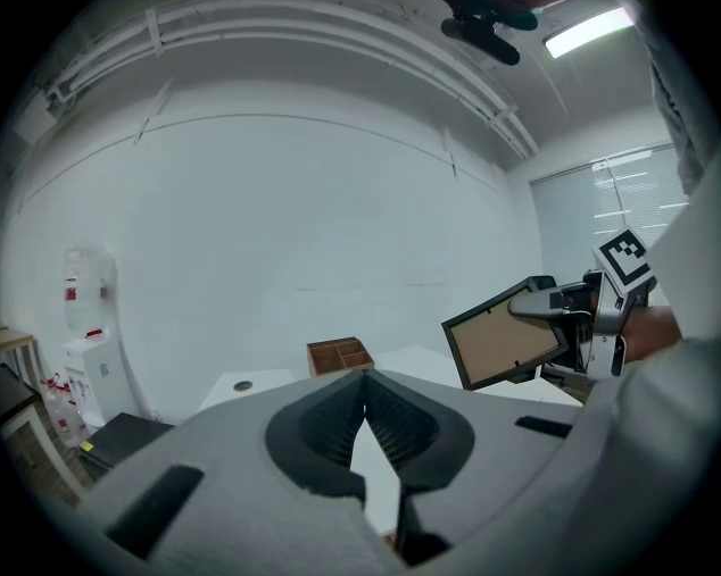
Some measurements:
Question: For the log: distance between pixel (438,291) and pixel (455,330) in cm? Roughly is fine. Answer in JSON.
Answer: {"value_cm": 100}

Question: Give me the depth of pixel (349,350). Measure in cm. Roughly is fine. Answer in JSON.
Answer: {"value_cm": 62}

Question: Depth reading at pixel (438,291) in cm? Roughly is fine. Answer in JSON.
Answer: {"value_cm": 116}

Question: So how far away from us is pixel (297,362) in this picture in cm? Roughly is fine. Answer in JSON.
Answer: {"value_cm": 81}

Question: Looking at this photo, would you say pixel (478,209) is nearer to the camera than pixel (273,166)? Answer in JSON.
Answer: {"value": false}

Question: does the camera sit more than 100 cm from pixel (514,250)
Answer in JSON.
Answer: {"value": true}

